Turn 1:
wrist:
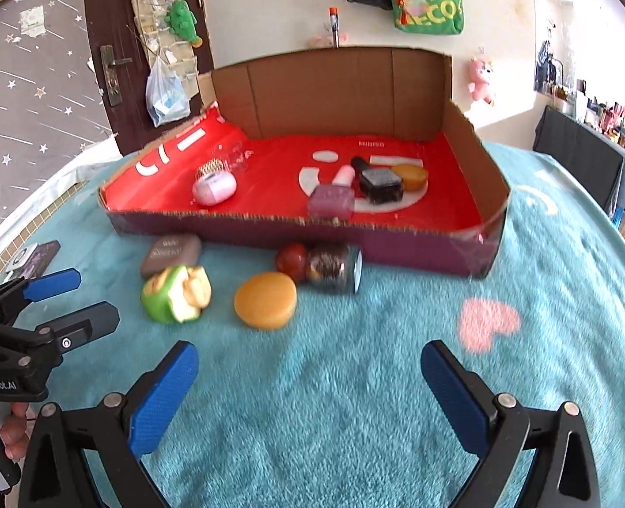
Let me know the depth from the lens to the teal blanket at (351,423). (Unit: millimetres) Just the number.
110
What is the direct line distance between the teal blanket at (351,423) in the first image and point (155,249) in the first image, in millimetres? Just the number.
196
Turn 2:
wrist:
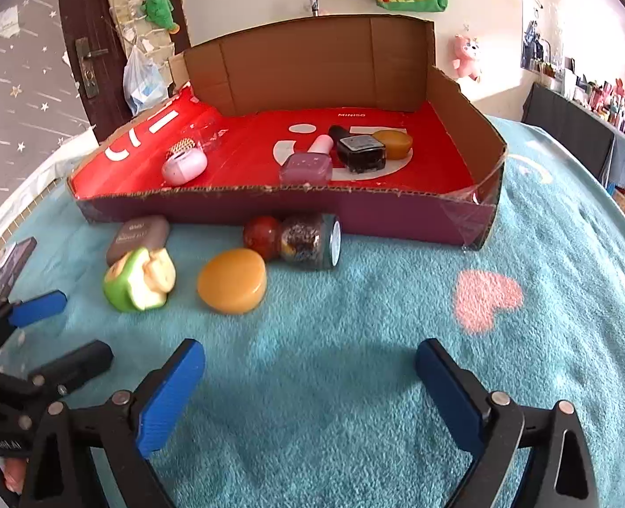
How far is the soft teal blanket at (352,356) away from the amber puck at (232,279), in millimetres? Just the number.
68
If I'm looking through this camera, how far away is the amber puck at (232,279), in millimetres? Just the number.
130
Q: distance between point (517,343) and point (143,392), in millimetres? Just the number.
163
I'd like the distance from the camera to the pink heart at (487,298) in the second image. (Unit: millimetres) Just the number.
124
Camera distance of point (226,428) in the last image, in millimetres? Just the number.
95
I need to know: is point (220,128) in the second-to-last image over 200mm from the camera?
yes
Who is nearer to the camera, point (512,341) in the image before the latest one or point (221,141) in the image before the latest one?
point (512,341) in the image before the latest one
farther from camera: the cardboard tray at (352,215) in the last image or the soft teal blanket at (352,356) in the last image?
cardboard tray
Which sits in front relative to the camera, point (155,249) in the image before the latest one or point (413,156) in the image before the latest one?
point (155,249) in the image before the latest one
